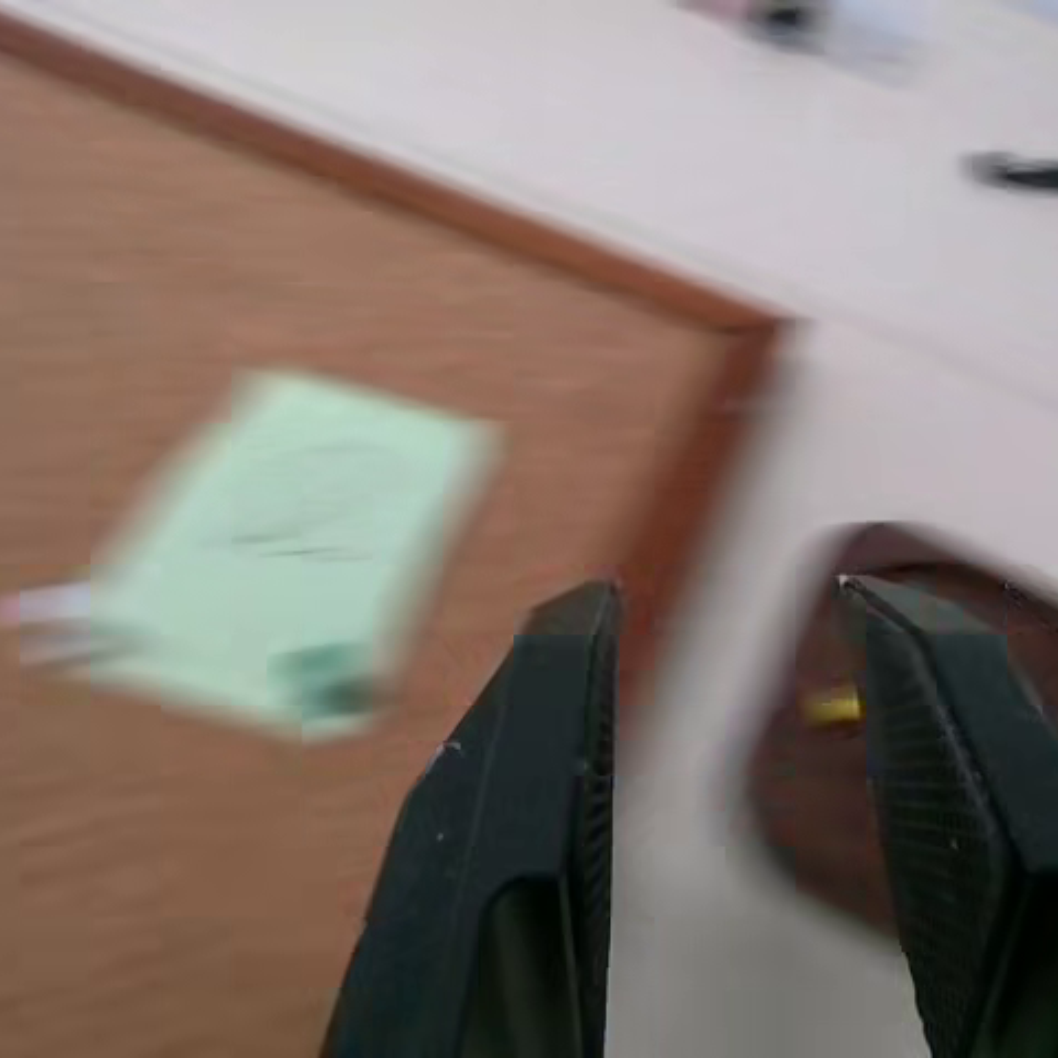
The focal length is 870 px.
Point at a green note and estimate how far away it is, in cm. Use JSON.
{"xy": [254, 594], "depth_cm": 15.3}
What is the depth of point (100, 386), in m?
0.176
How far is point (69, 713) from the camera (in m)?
0.135
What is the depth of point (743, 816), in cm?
15.6
